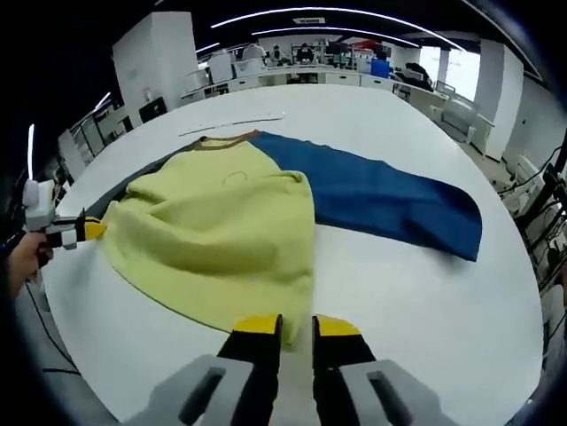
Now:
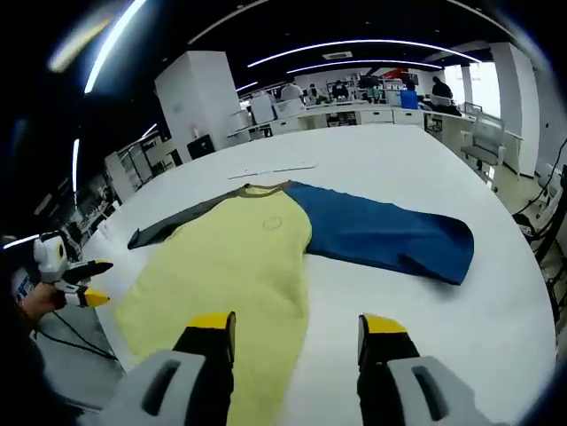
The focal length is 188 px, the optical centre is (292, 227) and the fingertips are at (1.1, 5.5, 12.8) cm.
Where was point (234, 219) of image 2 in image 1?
[188, 175]
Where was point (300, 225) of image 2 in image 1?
[272, 182]
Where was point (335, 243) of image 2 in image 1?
[320, 204]
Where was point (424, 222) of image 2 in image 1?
[423, 186]
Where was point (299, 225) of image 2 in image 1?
[271, 182]
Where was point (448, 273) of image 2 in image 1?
[460, 246]
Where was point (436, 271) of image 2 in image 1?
[447, 242]
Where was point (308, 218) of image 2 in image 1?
[282, 173]
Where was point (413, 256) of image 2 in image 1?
[421, 224]
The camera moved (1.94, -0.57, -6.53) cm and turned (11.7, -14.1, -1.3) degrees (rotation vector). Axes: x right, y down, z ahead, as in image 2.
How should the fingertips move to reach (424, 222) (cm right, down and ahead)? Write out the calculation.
Same point in image 1: (423, 186)
Lens distortion: large, but it has little effect on this depth
With the camera's turn undone = (423, 186) rotated by (-11.7, 14.1, 1.3) degrees = (504, 224)
Shift in x = 504 - 424 = 80 px
Pixels from centre = 504 - 292 = 212 px
Depth = (focal length · move right - pixels from centre · move ahead) / shift = (188 · 1.94 - 212 · (-6.53)) / 80 = (364.72 - (-1384.36)) / 80 = 1749.08 / 80 = 21.9 cm
Right of the camera ≈ 18.8 cm
Down from the camera ≈ -0.7 cm
Offset = (right, down, depth) - fingertips = (18.8, -0.7, 21.9) - (1.1, 5.5, 12.8) = (17.7, -6.2, 9.1) cm
Between the fingers? no
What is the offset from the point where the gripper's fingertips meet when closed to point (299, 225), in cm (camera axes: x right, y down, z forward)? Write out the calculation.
Same point in image 1: (271, 182)
Lens distortion: small
With the camera's turn undone = (271, 182) rotated by (-11.7, 14.1, 1.3) degrees = (318, 221)
Shift in x = 318 - 299 = 19 px
Pixels from centre = 318 - 292 = 26 px
Depth = (focal length · move right - pixels from centre · move ahead) / shift = (188 · 1.94 - 26 · (-6.53)) / 19 = (364.72 - (-169.78)) / 19 = 534.5 / 19 = 28.1 cm
Right of the camera = (x - centre x) · depth / focal length = (299 - 292) · 28.1 / 188 = 1.0 cm
Down from the camera = (y - centre y) · depth / focal length = (225 - 227) · 28.1 / 188 = -0.3 cm
Offset = (right, down, depth) - fingertips = (1.0, -0.3, 28.1) - (1.1, 5.5, 12.8) = (-0.1, -5.8, 15.3) cm
Between the fingers? no
